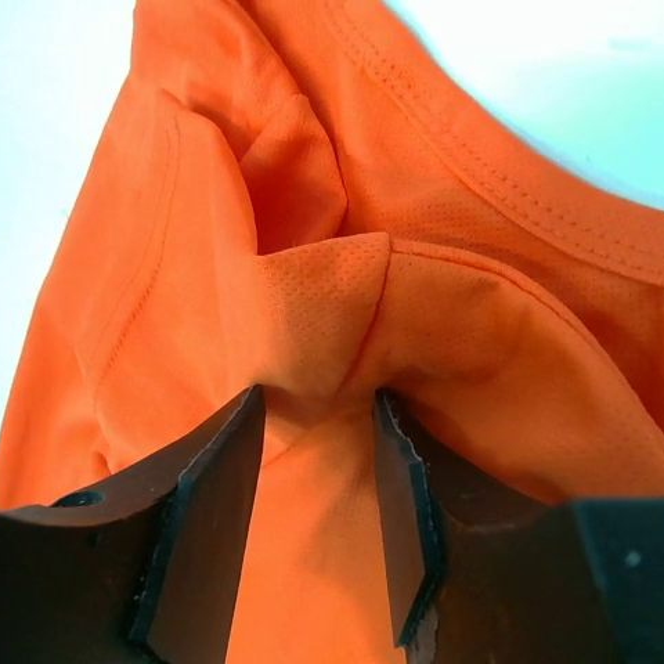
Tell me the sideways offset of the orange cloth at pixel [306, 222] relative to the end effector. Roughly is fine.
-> Left 4 millimetres
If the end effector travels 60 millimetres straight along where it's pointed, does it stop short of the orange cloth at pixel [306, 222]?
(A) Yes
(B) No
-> (B) No
